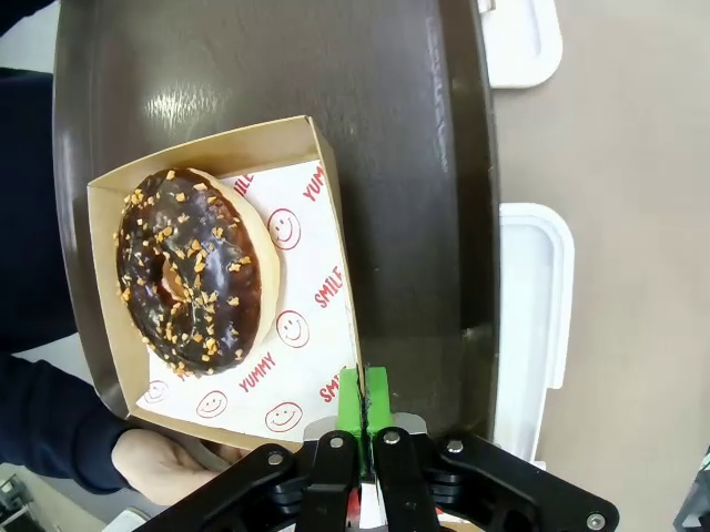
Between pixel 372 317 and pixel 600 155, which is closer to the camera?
pixel 372 317

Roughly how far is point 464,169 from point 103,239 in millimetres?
188

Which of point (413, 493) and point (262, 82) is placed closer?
point (413, 493)

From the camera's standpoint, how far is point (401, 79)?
0.160m

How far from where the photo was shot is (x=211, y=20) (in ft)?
0.589

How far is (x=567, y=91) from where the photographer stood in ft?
1.034

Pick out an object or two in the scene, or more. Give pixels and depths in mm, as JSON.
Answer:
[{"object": "dark tray", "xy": [411, 132], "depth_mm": 163}, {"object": "cardboard box", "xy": [301, 277], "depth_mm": 173}, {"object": "chocolate donut", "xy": [195, 268], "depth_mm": 147}]

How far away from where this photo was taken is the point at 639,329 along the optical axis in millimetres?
339

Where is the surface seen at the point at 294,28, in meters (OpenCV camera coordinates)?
(-0.029, -0.118, 0.168)

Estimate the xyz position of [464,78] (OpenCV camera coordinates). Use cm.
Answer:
(4.4, -7.8, 14.5)

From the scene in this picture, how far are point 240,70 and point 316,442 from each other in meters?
0.173

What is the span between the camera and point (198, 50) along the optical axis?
0.604 feet

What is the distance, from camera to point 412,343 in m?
0.183

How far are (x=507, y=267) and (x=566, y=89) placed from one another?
183mm

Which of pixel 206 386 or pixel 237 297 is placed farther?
pixel 206 386

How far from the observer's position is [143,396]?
213 millimetres

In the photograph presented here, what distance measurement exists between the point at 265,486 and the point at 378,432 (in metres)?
0.035

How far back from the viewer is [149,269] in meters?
0.159
